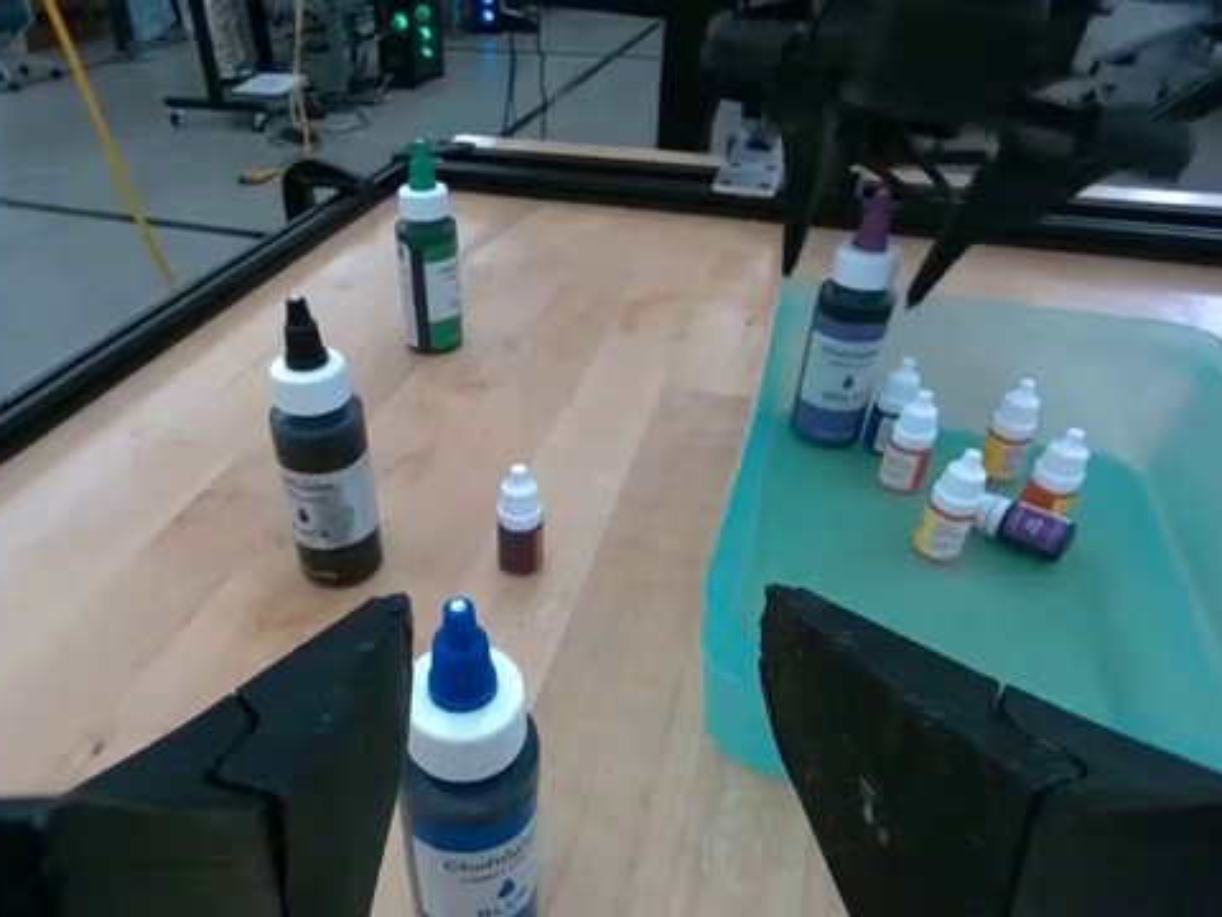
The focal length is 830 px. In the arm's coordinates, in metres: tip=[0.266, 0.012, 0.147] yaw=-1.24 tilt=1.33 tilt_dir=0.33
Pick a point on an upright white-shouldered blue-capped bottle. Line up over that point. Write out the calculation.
Upright white-shouldered blue-capped bottle: pixel (464, 755)
Where the gripper would land: below the image
Error right in the image ~ -0.017 m
Error up in the image ~ 0.034 m
Image right, in the arm's axes = (cos(yaw), sin(yaw)) = (cos(-1.24), sin(-1.24)) = (0.325, -0.946)
Image up, in the arm's axes = (-sin(yaw), cos(yaw)) = (0.946, 0.325)
Move = error right * image right + error up * image up = -0.017 * (0.325, -0.946) + 0.034 * (0.946, 0.325) = (0.027, 0.027) m
New position = tip + move = (0.266, 0.012) + (0.027, 0.027) = (0.293, 0.039) m
Distance to move = sqrt(0.027**2 + 0.027**2) = 0.038 m
Lined up before the move (within 0.02 m)? 0.038 >= 0.02, so no
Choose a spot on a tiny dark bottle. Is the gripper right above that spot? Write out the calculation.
Tiny dark bottle: pixel (518, 518)
Where the gripper would land: below the image
Error right in the image ~ -0.002 m
Error up in the image ~ 0.191 m
Image right, in the arm's axes = (cos(yaw), sin(yaw)) = (cos(-1.24), sin(-1.24)) = (0.325, -0.946)
Image up, in the arm's axes = (-sin(yaw), cos(yaw)) = (0.946, 0.325)
Move = error right * image right + error up * image up = -0.002 * (0.325, -0.946) + 0.191 * (0.946, 0.325) = (0.180, 0.064) m
New position = tip + move = (0.266, 0.012) + (0.180, 0.064) = (0.446, 0.076) m
Distance to move = sqrt(0.180**2 + 0.064**2) = 0.191 m
Lined up (within 0.02 m)? 0.191 >= 0.02, so no
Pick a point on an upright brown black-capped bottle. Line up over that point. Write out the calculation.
Upright brown black-capped bottle: pixel (322, 459)
Where the gripper would land: below the image
Error right in the image ~ -0.078 m
Error up in the image ~ 0.182 m
Image right, in the arm's axes = (cos(yaw), sin(yaw)) = (cos(-1.24), sin(-1.24)) = (0.325, -0.946)
Image up, in the arm's axes = (-sin(yaw), cos(yaw)) = (0.946, 0.325)
Move = error right * image right + error up * image up = -0.078 * (0.325, -0.946) + 0.182 * (0.946, 0.325) = (0.147, 0.133) m
New position = tip + move = (0.266, 0.012) + (0.147, 0.133) = (0.413, 0.145) m
Distance to move = sqrt(0.147**2 + 0.133**2) = 0.198 m
Lined up before the move (within 0.02 m)? 0.198 >= 0.02, so no
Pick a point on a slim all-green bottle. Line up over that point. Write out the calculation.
Slim all-green bottle: pixel (428, 250)
Where the gripper would land: below the image
Error right in the image ~ -0.052 m
Error up in the image ~ 0.375 m
Image right, in the arm's axes = (cos(yaw), sin(yaw)) = (cos(-1.24), sin(-1.24)) = (0.325, -0.946)
Image up, in the arm's axes = (-sin(yaw), cos(yaw)) = (0.946, 0.325)
Move = error right * image right + error up * image up = -0.052 * (0.325, -0.946) + 0.375 * (0.946, 0.325) = (0.338, 0.171) m
New position = tip + move = (0.266, 0.012) + (0.338, 0.171) = (0.604, 0.183) m
Distance to move = sqrt(0.338**2 + 0.171**2) = 0.379 m
Lined up before the move (within 0.02 m)? 0.379 >= 0.02, so no
